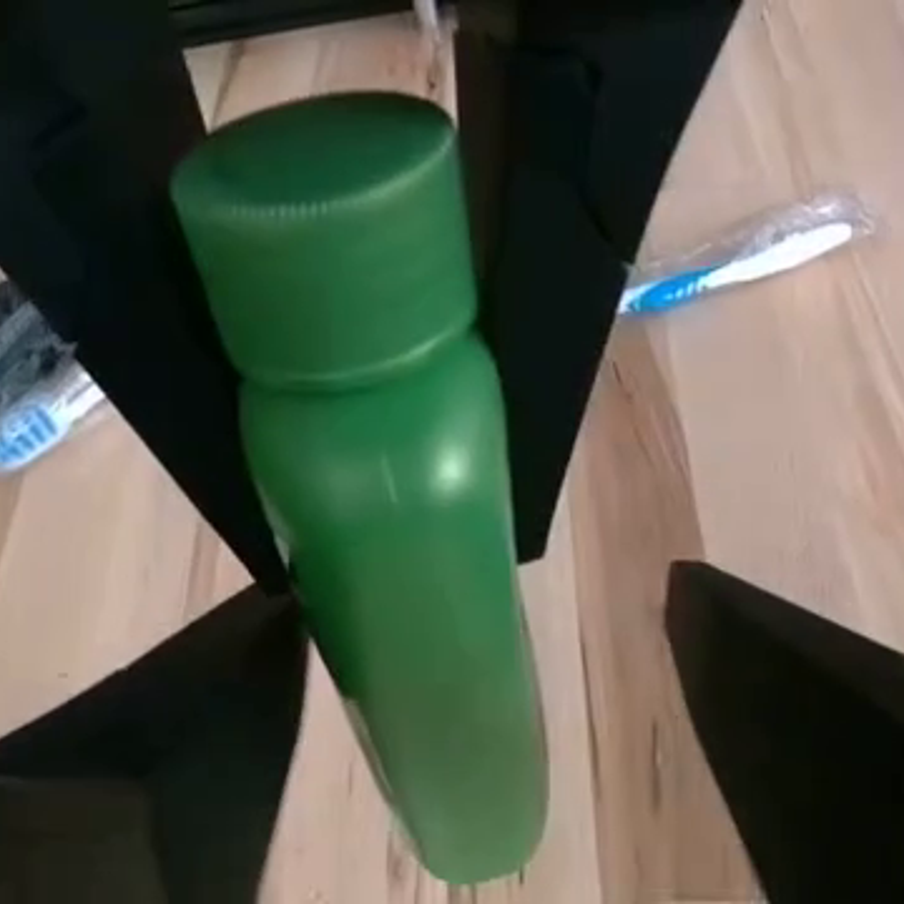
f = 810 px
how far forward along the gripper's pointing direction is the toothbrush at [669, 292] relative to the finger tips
That'd be 22.8 cm.
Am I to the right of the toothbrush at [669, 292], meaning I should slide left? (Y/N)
N.
